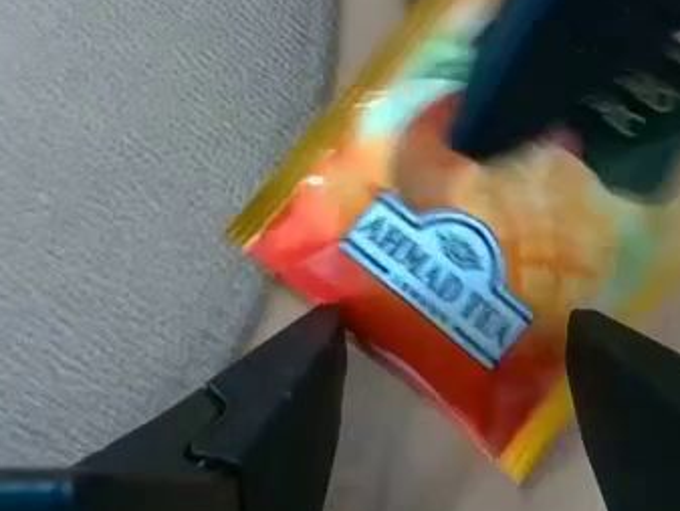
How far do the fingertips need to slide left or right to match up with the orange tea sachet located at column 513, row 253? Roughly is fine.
Right: 7 mm.

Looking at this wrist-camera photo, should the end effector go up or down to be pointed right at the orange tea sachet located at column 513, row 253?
Up.

